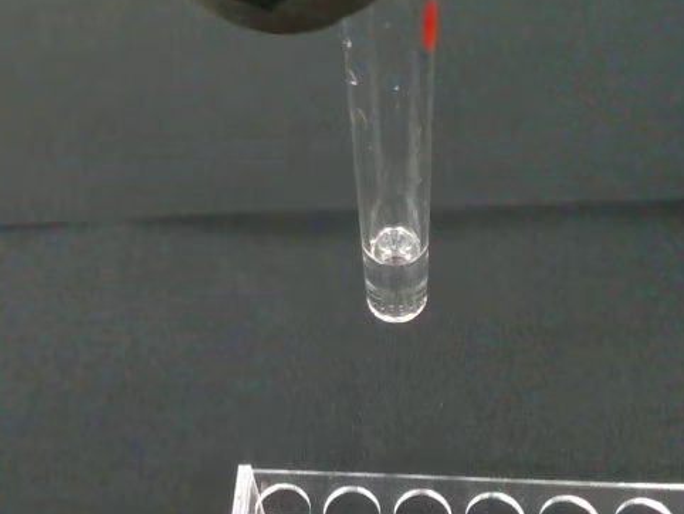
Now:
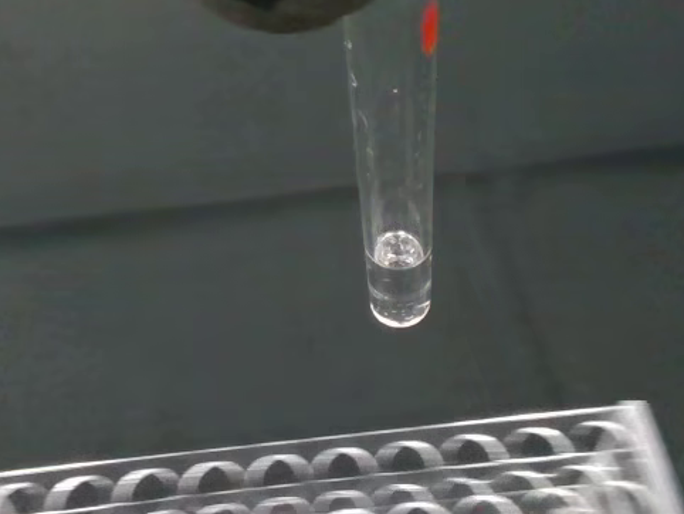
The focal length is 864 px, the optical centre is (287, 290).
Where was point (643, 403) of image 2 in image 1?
out of view
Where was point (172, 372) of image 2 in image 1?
[424, 385]
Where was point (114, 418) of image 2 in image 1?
[362, 425]
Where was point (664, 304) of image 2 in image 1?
out of view
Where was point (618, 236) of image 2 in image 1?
out of view
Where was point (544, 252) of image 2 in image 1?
out of view
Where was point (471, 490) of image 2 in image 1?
out of view
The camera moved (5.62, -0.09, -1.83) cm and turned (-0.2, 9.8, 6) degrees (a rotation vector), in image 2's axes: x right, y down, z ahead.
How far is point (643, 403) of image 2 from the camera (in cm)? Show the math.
Same point in image 1: out of view, so can't triangulate
Estimated depth ≈ 40.7 cm
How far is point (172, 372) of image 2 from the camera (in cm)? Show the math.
Same point in image 1: (424, 385)
Lens distortion: small
Without the rotation = (424, 385) rotated by (0.2, -9.8, -6) degrees = (284, 374)
Shift in x = 284 - 172 = 112 px
Pixels from centre = 284 - 287 = -3 px
Depth = (focal length × move right - pixels from centre × move ahead) / shift = (864 × 5.62 - (-3) × (-1.83)) / 112 = (4855.68 - 5.49) / 112 = 4850.19 / 112 = 43.3 cm
